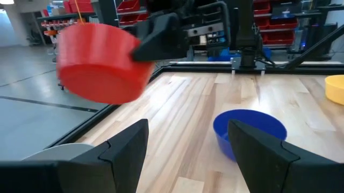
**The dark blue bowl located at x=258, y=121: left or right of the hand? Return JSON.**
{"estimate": "right"}

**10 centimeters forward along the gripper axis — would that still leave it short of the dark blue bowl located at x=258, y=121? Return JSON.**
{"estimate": true}

